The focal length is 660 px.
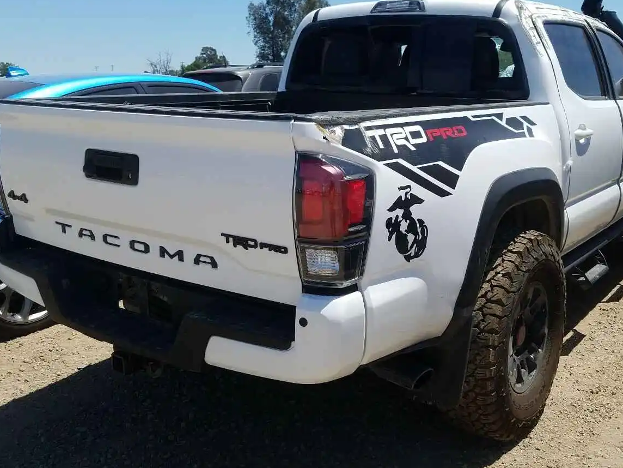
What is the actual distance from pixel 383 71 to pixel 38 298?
2.34 meters

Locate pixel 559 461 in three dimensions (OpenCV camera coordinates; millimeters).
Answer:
(1121, 1027, 2973)

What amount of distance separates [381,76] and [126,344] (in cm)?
232

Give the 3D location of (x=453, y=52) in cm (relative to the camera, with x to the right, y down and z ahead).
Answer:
(81, -103, 371)

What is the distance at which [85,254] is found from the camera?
283 cm

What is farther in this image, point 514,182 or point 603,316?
point 603,316

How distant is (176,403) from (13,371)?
1.15 metres

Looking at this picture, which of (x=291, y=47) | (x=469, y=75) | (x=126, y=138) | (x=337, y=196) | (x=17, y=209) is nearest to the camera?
(x=337, y=196)

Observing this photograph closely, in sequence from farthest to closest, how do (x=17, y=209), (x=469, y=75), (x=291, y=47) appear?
(x=291, y=47) > (x=469, y=75) > (x=17, y=209)

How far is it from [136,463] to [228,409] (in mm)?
554

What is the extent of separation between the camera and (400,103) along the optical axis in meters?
3.84

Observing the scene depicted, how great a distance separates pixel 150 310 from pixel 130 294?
14cm

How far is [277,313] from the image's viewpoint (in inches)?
90.1

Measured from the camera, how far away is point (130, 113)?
2.50m

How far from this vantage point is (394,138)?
2284 mm

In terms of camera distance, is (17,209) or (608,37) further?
(608,37)

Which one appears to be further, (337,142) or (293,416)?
(293,416)

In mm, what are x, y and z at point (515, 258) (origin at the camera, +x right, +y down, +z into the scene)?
(884, 107, 2843)

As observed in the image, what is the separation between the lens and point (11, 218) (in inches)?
125

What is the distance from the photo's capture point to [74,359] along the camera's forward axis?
4.18 m

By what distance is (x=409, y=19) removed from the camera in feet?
12.6

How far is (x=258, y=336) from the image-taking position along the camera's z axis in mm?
2194

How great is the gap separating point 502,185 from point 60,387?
2.67 m
